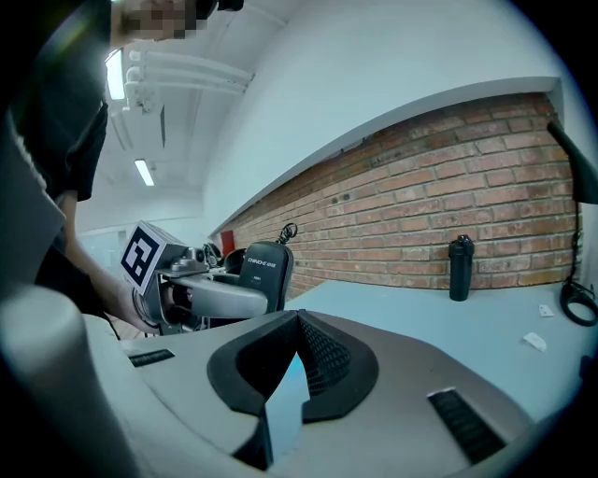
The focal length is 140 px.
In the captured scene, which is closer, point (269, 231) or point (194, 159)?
point (269, 231)

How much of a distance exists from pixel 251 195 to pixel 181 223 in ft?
12.27

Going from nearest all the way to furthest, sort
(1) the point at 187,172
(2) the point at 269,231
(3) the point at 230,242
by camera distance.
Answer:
(2) the point at 269,231
(3) the point at 230,242
(1) the point at 187,172

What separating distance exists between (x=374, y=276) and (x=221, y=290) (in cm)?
66.4

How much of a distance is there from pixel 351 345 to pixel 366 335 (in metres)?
0.01

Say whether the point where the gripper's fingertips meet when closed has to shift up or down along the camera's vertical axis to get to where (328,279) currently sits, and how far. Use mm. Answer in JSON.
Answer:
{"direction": "down", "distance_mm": 200}

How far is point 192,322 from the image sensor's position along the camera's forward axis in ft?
0.45

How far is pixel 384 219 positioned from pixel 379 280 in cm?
27.9

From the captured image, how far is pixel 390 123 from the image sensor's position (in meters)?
0.40

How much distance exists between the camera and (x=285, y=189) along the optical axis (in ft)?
3.34

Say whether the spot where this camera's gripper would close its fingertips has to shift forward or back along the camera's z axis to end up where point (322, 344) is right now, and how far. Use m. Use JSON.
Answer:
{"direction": "back", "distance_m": 0.031}

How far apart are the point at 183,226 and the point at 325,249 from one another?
437.9cm

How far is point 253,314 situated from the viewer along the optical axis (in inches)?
4.88

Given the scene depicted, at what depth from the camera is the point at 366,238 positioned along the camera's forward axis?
620mm

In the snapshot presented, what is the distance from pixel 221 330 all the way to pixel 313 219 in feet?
2.67

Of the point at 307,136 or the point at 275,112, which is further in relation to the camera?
the point at 275,112

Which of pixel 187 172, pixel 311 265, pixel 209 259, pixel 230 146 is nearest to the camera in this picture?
pixel 311 265

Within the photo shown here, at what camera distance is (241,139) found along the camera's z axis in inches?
47.87

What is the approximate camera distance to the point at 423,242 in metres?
0.44

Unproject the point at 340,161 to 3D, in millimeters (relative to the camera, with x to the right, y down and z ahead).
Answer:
(217, -389, 659)

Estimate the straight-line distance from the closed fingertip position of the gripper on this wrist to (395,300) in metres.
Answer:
0.53

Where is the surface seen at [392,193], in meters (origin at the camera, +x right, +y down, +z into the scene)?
(0.389, -0.181, 0.506)

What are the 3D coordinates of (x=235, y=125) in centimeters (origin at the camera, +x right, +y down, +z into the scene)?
(-73.6, -132.5, 132.9)

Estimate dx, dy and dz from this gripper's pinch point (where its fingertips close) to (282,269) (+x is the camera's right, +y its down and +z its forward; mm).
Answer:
(-10, -19, 41)

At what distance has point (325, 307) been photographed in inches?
20.38

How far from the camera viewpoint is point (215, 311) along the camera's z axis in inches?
4.62
